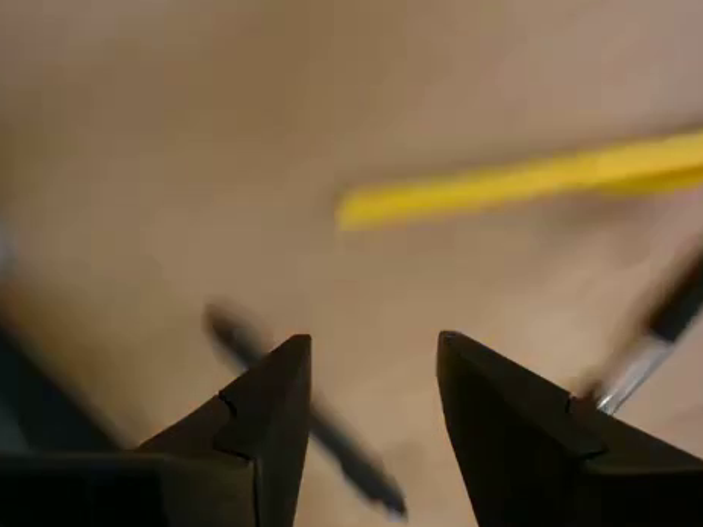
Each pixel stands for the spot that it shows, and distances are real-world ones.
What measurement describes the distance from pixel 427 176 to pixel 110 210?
0.111 metres

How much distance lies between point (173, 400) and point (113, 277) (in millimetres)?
67

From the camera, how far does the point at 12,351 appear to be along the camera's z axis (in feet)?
0.593

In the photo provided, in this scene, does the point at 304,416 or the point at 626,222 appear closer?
the point at 304,416

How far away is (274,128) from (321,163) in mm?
20

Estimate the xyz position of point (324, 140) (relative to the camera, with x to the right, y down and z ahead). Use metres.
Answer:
(-0.009, -0.041, 0.163)

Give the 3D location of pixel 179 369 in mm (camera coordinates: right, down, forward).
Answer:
(-74, 45, 205)

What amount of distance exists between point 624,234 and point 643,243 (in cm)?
1.2

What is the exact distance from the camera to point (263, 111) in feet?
0.509

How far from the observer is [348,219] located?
0.590 ft

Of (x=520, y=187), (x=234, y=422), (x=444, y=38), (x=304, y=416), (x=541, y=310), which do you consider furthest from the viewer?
(x=541, y=310)

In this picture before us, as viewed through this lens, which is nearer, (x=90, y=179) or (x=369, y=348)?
(x=90, y=179)

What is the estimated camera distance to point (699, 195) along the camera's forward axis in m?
0.199

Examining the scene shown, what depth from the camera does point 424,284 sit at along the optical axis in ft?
0.661

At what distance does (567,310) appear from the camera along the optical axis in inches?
8.72

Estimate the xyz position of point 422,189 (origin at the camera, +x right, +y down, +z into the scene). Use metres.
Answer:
(0.025, -0.027, 0.179)

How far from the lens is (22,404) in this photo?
7.44 inches

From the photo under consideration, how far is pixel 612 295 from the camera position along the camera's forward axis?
0.221 metres

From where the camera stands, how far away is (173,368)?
0.204 metres

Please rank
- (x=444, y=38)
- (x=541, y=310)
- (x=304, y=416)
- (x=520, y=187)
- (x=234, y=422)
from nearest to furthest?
(x=234, y=422) → (x=304, y=416) → (x=444, y=38) → (x=520, y=187) → (x=541, y=310)

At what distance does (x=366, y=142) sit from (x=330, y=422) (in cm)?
13.9

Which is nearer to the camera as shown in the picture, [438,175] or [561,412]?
[561,412]

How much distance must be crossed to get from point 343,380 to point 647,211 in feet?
0.464
